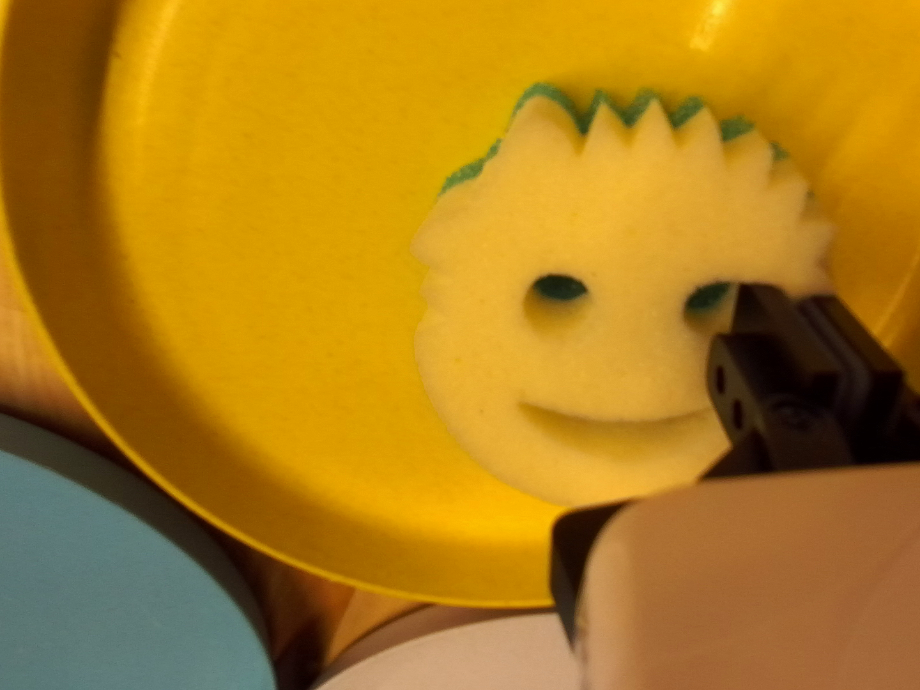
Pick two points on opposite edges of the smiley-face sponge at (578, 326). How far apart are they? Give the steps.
Physical span: about 9.5 cm
Endpoints: (485, 468), (716, 119)
Span in the image = sqrt((716 - 485)^2 + (468 - 119)^2) = 419 px
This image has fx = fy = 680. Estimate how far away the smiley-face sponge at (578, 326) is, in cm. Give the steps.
Distance from the camera = focal length * physical span / span in the image = 680 * 9.5 / 419 = 15.4 cm
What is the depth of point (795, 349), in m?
0.123
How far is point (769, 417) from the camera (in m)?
0.112
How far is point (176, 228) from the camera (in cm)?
17.9
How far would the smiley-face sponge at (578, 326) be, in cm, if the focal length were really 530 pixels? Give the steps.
Distance from the camera = focal length * physical span / span in the image = 530 * 9.5 / 419 = 12.0 cm
